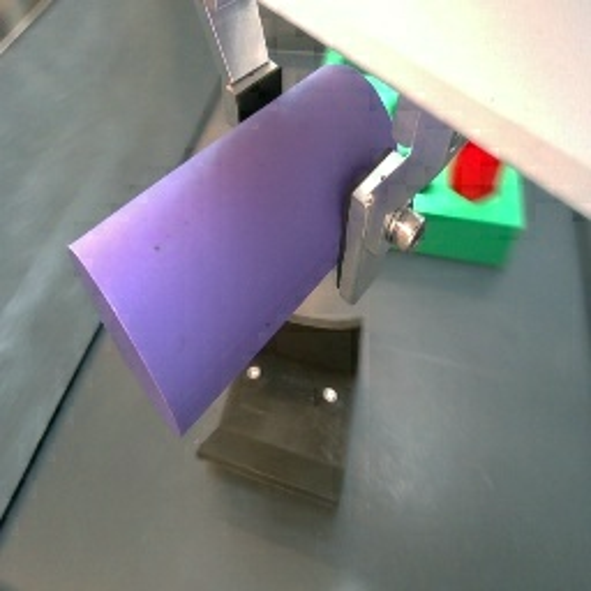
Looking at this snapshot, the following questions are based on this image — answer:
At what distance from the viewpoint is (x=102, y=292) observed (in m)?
0.086

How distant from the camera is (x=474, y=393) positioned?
0.329m

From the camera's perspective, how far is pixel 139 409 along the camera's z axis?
1.182ft

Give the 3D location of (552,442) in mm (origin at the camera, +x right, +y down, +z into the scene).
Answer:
(224, 94, 303)

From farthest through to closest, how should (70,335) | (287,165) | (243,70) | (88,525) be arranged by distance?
(70,335)
(88,525)
(243,70)
(287,165)

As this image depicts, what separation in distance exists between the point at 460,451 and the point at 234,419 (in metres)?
0.202

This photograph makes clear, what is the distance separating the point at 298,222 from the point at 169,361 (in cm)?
4.8

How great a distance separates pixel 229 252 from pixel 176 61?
534 millimetres

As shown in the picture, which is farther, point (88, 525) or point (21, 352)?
point (21, 352)

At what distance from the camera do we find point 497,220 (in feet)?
1.139

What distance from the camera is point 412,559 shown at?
11.01 inches

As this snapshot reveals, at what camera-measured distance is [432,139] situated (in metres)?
0.096

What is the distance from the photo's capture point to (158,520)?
12.36 inches

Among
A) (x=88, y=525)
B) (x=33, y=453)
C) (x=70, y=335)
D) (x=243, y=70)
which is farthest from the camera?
(x=70, y=335)

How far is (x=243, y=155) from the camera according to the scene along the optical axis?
10.8 cm

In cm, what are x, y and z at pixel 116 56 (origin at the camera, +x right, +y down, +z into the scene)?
(-23.4, -24.3, 48.4)

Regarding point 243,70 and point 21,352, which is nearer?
point 243,70

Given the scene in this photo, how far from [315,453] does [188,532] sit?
120 millimetres

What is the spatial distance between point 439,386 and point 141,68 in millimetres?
492

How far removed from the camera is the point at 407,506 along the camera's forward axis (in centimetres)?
29.6

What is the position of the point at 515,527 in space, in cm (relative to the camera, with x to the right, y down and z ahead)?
(17.8, 13.7, 28.0)

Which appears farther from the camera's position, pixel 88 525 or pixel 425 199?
pixel 425 199

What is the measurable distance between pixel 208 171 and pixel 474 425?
305mm
